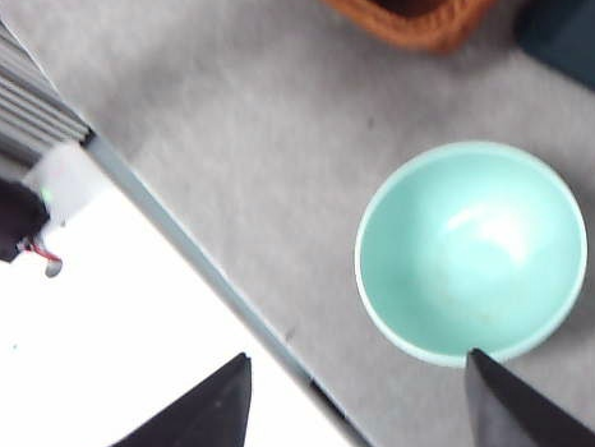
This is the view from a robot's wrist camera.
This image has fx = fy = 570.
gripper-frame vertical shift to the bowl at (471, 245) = down by 6 centimeters
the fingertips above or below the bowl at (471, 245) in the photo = below
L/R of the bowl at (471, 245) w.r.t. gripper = right
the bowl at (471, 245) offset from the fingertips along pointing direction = 22 centimeters
